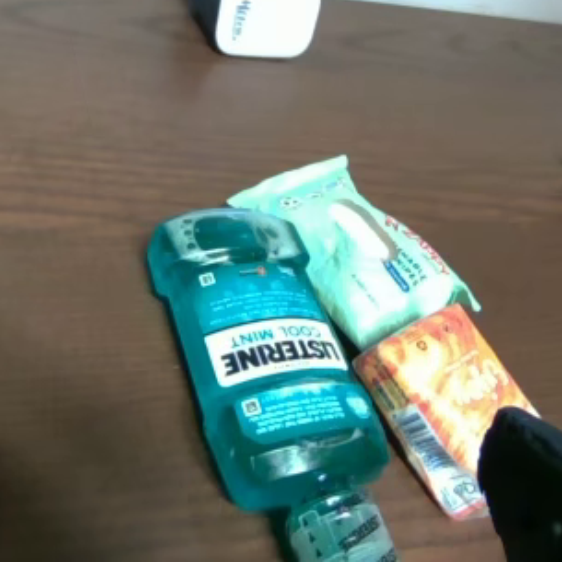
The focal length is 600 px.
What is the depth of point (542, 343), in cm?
32.5
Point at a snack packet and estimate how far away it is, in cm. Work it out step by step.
Pixel: (439, 384)
Edges: (403, 448), (509, 374)
Apparent size = √((509 − 403)² + (448 − 374)²) = 129 px
Physical size ≈ 5.3 cm
Distance from the camera = focal length × physical size / apparent size = 600 × 5.3 / 129 = 24.7 cm
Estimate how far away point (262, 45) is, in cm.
48.6
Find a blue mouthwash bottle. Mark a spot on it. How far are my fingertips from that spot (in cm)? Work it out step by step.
Where the fingertips would meet: pixel (186, 443), depth ≈ 9.5 cm
Blue mouthwash bottle: pixel (292, 424), depth ≈ 21.2 cm
Ahead = object depth − fingertip depth = 21.2 − 9.5 = 11.7 cm
Right of the fingertips ≈ 3.6 cm
Down from the fingertips ≈ 3.5 cm
Straight-line distance = √(ahead² + right² + down²) = √(11.7² + 3.6² + 3.5²) = 12.7 cm
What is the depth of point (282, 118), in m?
0.436
